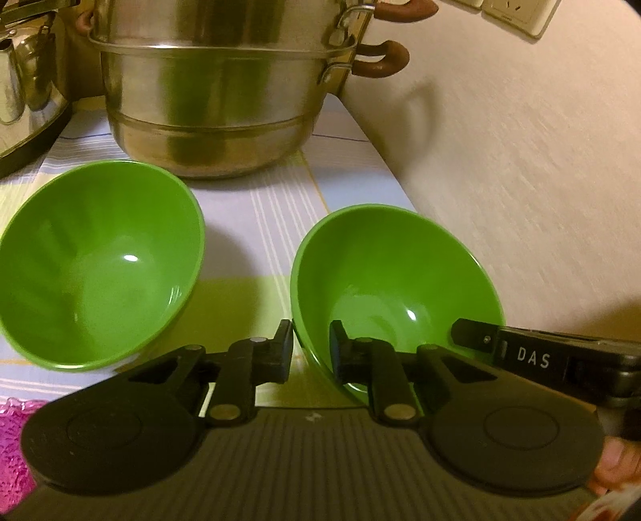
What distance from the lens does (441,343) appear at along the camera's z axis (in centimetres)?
20.6

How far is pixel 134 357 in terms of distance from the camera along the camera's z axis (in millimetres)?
121

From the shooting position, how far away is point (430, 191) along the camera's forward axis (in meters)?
0.350

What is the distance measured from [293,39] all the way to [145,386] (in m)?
0.242

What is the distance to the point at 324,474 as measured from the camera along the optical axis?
0.140ft

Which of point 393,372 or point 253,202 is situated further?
point 253,202

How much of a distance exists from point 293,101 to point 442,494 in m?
0.285

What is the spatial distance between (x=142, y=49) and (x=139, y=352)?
0.222 m

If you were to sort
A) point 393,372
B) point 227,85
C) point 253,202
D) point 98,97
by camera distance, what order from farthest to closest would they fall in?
point 98,97 > point 253,202 > point 227,85 > point 393,372

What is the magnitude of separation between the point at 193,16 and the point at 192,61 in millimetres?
38

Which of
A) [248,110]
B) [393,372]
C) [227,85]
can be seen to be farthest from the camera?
[248,110]

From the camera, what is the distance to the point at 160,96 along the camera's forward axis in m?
0.202

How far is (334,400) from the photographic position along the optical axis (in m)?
0.201

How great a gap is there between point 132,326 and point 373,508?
0.669 ft

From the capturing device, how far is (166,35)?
0.526ft

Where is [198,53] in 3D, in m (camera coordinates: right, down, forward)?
(-0.086, -0.151, 0.177)

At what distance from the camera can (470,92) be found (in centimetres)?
26.4

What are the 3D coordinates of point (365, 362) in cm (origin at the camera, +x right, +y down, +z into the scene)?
(1.8, 3.7, 9.8)

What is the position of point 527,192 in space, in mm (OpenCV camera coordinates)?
(203, -58, 224)

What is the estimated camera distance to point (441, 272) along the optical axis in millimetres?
217

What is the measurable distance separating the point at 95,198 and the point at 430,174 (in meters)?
0.360

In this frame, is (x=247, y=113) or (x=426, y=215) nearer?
(x=247, y=113)

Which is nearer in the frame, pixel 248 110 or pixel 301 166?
pixel 248 110
